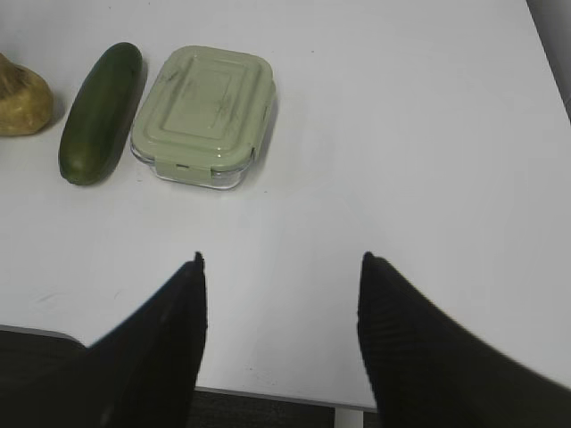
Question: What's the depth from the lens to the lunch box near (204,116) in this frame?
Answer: About 37.6 centimeters

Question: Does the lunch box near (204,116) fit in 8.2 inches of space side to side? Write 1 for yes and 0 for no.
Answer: 1

